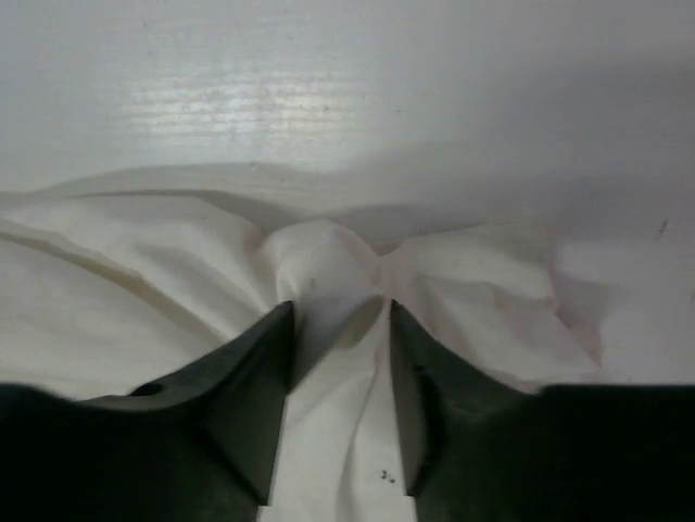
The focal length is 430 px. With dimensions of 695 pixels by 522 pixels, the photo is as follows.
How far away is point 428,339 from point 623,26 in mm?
159

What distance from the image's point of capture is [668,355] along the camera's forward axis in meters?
0.21

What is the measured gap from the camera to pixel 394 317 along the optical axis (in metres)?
0.13

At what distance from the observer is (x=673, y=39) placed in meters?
0.17

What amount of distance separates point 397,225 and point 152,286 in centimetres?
12.0

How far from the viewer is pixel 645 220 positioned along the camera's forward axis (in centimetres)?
19.4

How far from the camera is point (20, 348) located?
0.737 feet

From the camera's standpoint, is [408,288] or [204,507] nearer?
[204,507]

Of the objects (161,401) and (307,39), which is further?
(307,39)

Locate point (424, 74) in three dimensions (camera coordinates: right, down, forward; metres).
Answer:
(0.030, -0.081, 0.187)

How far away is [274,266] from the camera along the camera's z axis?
18.1cm

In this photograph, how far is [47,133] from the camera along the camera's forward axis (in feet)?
0.72

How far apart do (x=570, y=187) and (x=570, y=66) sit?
0.169 ft

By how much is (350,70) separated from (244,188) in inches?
3.01

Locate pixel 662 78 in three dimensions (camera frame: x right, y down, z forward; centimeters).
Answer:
(12.7, -7.5, 17.5)

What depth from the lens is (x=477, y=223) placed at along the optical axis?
0.20m

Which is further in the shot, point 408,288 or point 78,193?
point 78,193

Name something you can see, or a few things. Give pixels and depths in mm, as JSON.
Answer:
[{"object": "t-shirt", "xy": [131, 283], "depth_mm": 205}]
